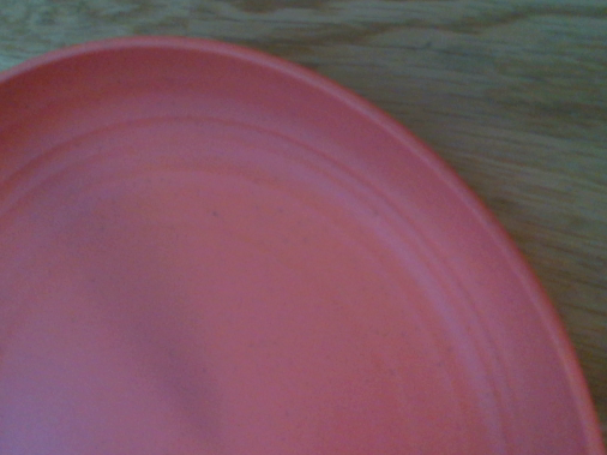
Operator: i need the depth for the spot at x=604, y=154
Robot: roughly 0.153 m
Operator: What's the z-distance of the plate near x=224, y=307 from the camera?
Robot: roughly 0.173 m
